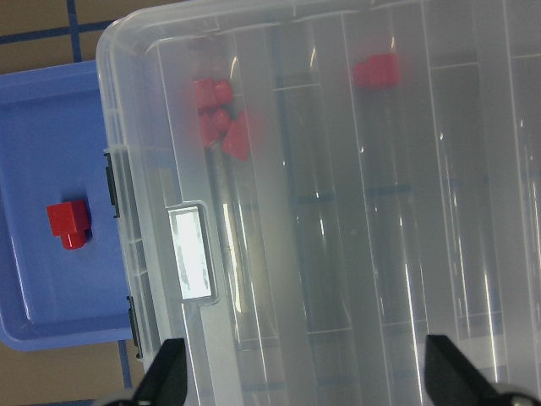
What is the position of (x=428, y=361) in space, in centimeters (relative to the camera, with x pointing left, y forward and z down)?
(-5.7, 14.2, 5.7)

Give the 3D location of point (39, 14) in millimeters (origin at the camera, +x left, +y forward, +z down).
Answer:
(278, 464, -226)

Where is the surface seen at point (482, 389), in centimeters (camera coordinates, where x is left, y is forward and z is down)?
(-5.9, 11.0, 5.2)

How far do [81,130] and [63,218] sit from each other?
108 millimetres

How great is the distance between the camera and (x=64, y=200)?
0.48 meters

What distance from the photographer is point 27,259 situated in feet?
1.61

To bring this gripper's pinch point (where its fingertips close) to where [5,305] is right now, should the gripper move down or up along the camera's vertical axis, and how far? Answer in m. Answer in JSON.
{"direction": "down", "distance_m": 0.066}

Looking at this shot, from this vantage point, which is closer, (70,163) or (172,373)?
(172,373)

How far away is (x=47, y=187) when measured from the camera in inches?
18.92

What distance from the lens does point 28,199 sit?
483 millimetres

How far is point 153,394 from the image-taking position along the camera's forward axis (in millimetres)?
110

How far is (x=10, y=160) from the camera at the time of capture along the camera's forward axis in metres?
0.48

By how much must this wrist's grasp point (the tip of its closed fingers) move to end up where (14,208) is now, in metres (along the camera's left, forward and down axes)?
(0.332, 0.324, -0.053)

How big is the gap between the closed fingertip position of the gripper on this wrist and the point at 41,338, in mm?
449

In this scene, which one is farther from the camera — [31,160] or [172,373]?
[31,160]

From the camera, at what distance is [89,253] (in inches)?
19.13

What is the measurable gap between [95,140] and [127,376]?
30.0 cm

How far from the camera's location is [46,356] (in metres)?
0.50

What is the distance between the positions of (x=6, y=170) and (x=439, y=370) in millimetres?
526

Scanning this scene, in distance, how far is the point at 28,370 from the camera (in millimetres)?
506

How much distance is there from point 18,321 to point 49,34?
1.160ft

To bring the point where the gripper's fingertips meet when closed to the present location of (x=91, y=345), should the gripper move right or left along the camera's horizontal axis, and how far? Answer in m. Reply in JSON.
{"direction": "left", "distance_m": 0.243}

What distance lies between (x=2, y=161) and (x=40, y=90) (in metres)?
0.10

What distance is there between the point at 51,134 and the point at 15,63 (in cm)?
9.6

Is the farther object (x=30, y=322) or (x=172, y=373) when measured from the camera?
(x=30, y=322)
